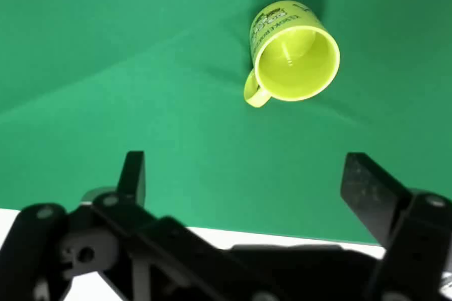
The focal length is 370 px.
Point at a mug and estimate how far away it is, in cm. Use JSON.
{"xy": [294, 47], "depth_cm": 46.5}
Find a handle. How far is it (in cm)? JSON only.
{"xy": [256, 95], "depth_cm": 43.1}
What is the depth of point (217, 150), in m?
0.57
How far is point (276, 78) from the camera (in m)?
0.44
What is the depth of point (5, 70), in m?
0.53
